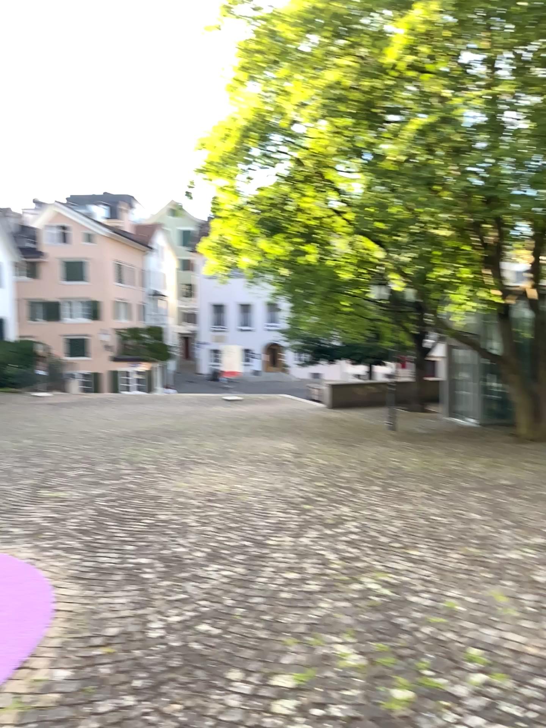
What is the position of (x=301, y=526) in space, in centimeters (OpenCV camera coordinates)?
(24, 135, 480)

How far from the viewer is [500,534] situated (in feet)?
14.5

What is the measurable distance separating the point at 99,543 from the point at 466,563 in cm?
266

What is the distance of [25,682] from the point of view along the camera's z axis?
254 centimetres

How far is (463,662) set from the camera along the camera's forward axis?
2.56m

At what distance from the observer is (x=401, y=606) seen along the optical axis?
317cm

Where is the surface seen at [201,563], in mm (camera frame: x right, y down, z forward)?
(-463, 1371, 4000)

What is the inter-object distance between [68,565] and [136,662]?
1.58m

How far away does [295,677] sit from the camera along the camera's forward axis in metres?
2.49

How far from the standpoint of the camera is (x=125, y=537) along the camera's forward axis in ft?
15.5

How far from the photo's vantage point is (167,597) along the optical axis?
11.2 ft

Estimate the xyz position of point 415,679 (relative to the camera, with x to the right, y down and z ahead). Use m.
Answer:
(0.58, 1.31, 2.44)

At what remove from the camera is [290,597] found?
10.9 feet

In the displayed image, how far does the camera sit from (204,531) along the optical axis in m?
4.76
